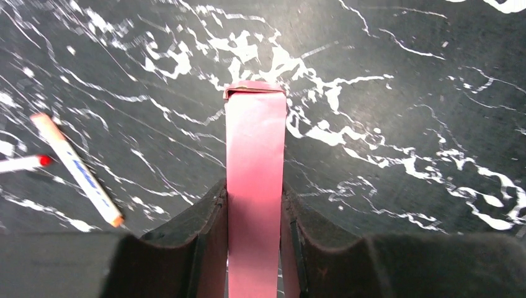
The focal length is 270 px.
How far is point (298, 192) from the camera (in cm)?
23.4
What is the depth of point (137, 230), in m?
0.258
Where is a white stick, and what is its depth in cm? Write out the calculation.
Pixel: (97, 195)
Opposite edges: (37, 114), (119, 225)
Size in the image = √((119 − 37)² + (225 − 114)²) = 138 px
Real size ≈ 12.5 cm
Distance = focal length × real size / size in the image = 270 × 12.5 / 138 = 24.5 cm
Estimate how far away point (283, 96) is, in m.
0.104
